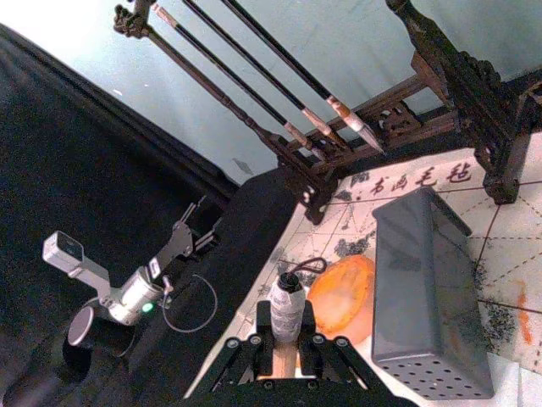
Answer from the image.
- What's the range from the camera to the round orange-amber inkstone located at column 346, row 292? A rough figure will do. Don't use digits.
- twelve inches
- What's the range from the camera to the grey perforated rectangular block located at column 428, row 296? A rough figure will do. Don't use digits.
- seven inches
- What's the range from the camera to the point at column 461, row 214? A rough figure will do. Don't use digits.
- eleven inches
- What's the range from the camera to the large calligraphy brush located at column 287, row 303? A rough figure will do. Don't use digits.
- five inches
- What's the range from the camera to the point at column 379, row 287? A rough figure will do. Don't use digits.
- eight inches
